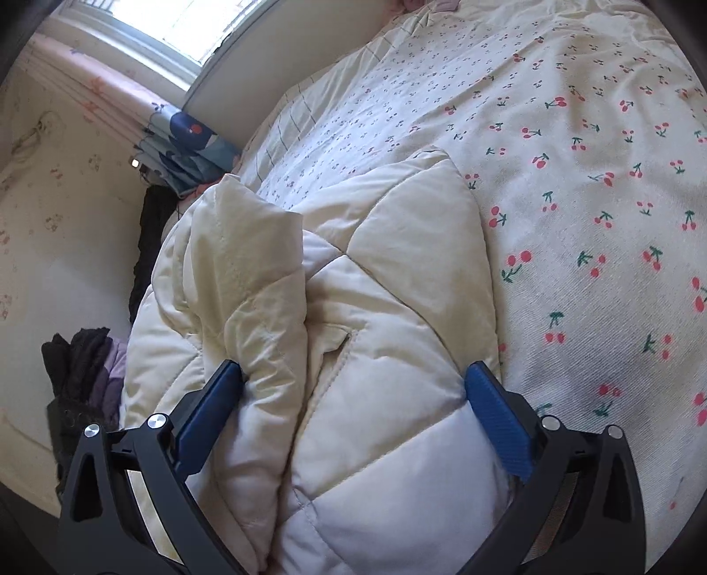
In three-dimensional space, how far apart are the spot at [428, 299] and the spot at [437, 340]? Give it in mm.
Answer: 19 millimetres
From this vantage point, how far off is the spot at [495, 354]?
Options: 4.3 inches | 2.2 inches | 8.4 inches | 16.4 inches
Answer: 4.3 inches
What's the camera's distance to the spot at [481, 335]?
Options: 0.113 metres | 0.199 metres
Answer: 0.113 metres
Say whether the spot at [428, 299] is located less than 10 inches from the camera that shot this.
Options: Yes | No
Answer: Yes
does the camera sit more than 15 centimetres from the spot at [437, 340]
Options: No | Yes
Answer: No
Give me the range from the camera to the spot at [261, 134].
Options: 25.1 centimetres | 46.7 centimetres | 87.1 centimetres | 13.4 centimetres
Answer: 87.1 centimetres
